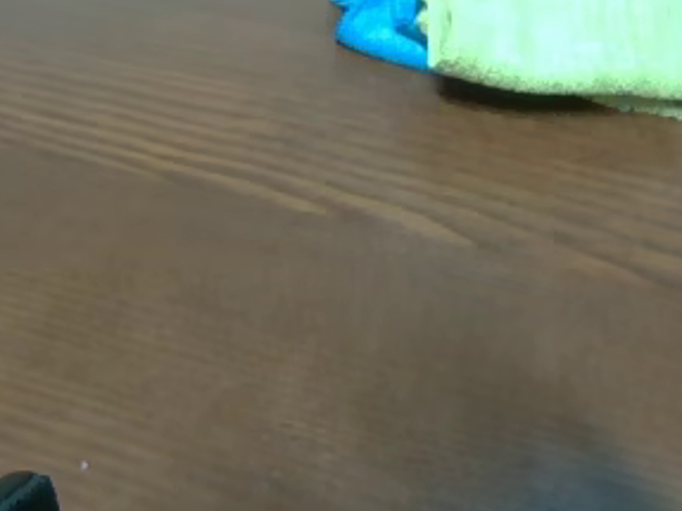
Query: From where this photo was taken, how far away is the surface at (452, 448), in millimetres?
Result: 259
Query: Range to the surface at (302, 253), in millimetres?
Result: 321
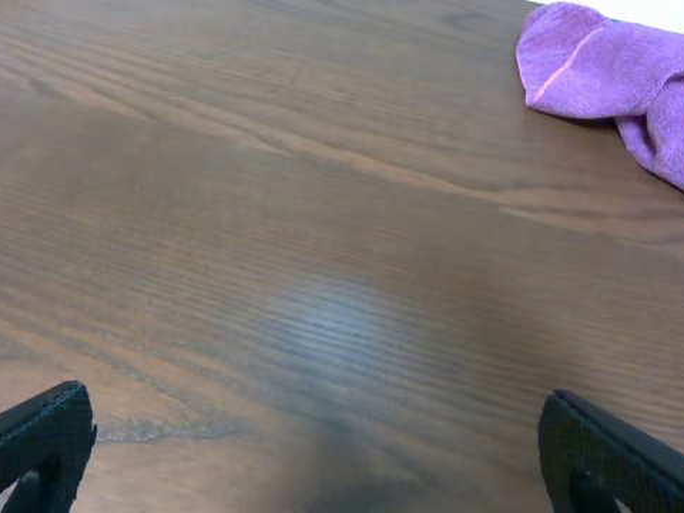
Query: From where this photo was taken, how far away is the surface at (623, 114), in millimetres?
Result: 355
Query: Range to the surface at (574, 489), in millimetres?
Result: 87
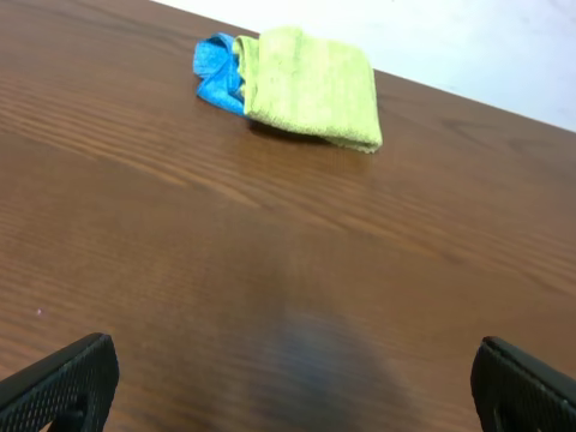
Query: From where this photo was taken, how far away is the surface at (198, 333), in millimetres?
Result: 240
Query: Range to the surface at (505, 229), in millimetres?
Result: 380
